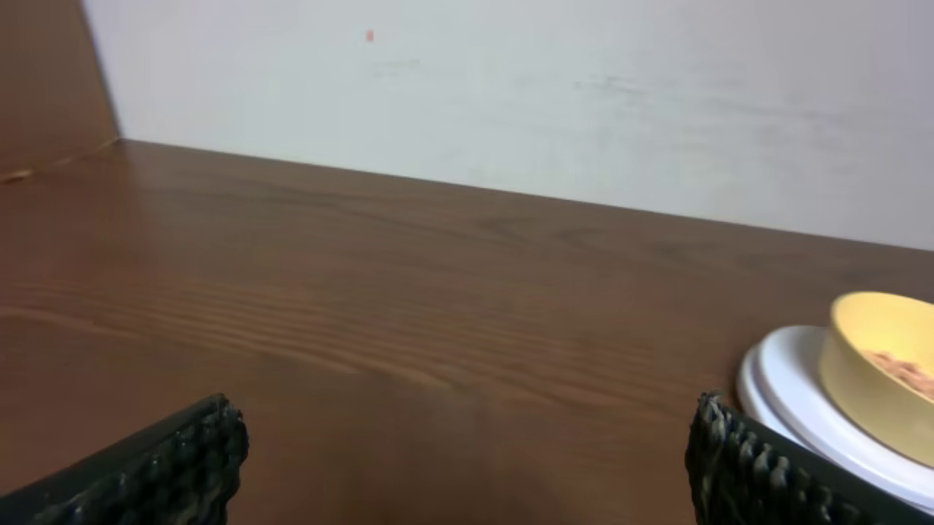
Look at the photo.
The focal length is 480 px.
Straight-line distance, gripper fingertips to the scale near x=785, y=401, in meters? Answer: Around 0.283 meters, I'd say.
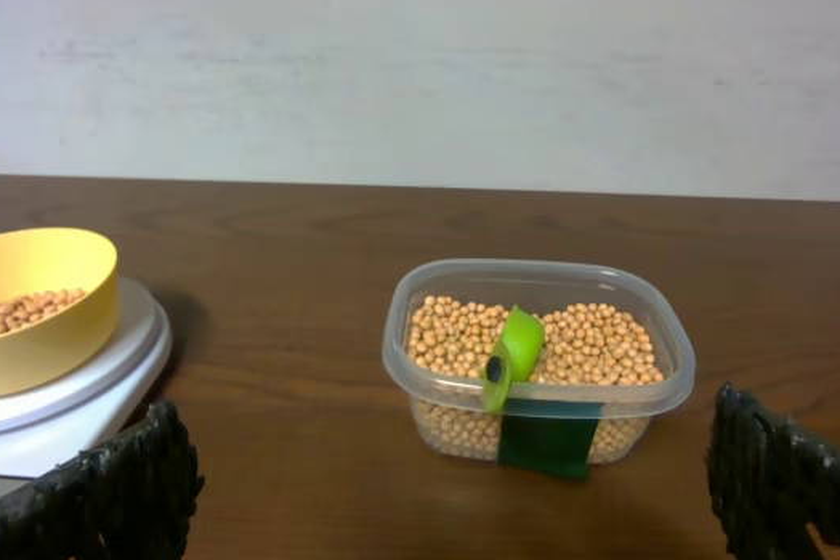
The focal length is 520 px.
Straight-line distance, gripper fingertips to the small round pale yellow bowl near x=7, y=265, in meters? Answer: Around 0.355 meters, I'd say.
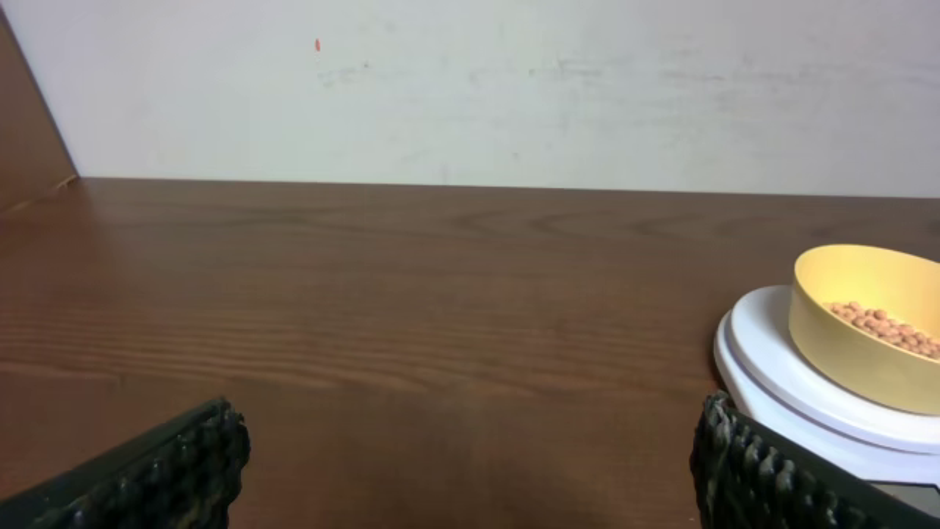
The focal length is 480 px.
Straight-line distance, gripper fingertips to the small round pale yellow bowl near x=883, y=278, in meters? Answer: Around 0.353 meters, I'd say.
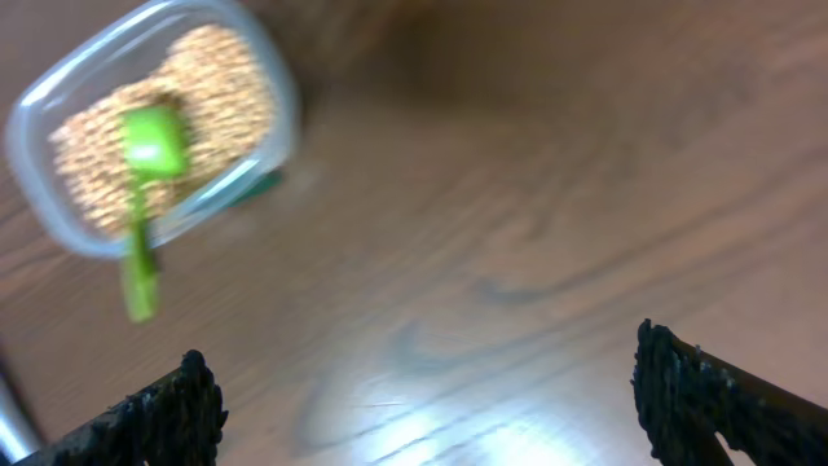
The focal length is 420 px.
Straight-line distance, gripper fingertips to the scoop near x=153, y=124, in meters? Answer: Around 0.235 meters, I'd say.
